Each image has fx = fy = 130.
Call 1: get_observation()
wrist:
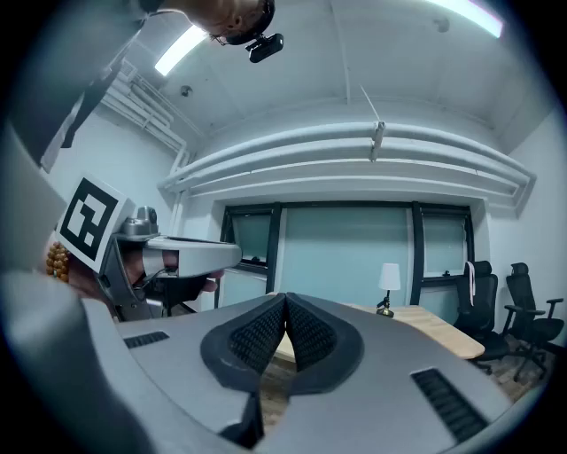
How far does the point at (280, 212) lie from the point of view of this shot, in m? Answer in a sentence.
The distance between the lens and the point at (280, 212) is 1.73 m.
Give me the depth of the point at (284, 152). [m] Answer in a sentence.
The distance between the lens and the point at (284, 152) is 1.12 m.
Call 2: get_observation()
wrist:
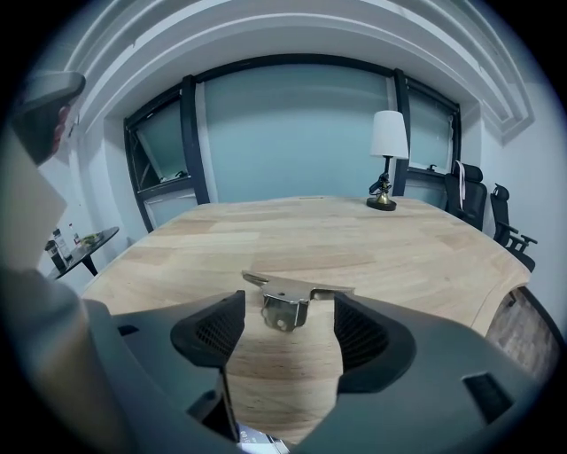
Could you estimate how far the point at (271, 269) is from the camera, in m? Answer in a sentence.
Judging by eye, the point at (271, 269) is 0.22 m from the camera.
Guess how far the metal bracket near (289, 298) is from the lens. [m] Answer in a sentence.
The metal bracket near (289, 298) is at a depth of 0.13 m.
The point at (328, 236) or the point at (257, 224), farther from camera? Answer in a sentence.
Comparing the point at (328, 236) with the point at (257, 224), the object at greater depth is the point at (257, 224).
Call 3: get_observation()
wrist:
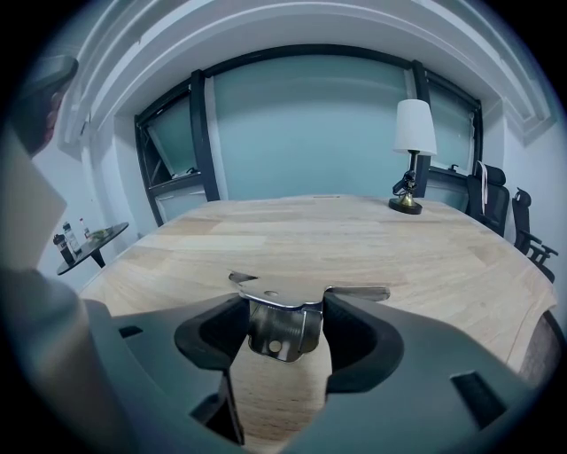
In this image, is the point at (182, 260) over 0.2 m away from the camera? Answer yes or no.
yes
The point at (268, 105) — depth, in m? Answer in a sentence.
Judging by eye, the point at (268, 105) is 0.73 m from the camera.
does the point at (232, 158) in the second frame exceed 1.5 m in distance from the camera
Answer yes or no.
no
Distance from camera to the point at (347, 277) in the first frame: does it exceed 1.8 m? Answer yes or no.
no
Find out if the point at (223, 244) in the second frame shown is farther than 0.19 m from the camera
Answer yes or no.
yes
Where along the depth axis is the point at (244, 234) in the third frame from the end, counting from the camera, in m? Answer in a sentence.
The point at (244, 234) in the third frame from the end appears at a camera distance of 2.06 m.
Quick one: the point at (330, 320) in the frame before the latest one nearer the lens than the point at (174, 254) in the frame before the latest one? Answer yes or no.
yes
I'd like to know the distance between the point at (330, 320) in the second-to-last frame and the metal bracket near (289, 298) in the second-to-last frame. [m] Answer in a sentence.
In the real scene, the point at (330, 320) in the second-to-last frame and the metal bracket near (289, 298) in the second-to-last frame are separated by 0.06 m, point to point.
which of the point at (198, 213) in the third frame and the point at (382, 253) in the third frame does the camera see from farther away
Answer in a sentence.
Between the point at (198, 213) in the third frame and the point at (382, 253) in the third frame, the greater distance from the camera belongs to the point at (198, 213) in the third frame.
